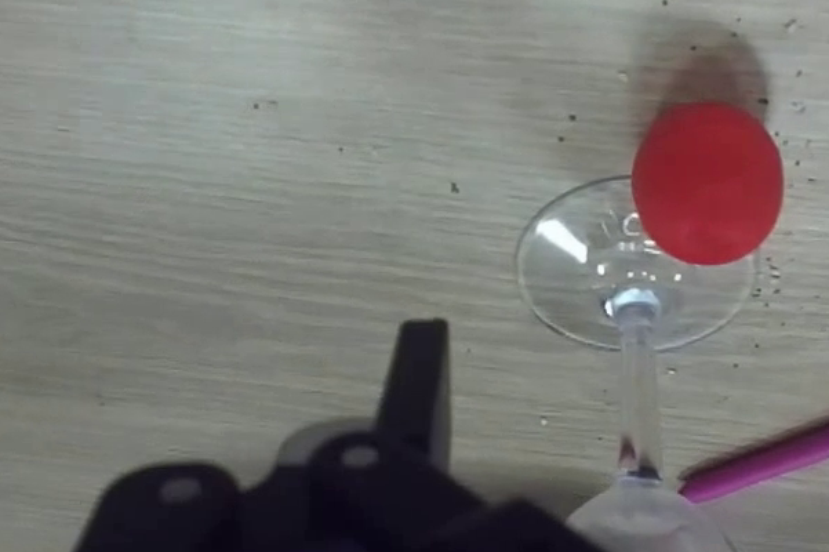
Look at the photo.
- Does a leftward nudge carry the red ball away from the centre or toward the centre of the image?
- Toward the centre.
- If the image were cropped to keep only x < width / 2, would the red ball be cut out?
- Yes.
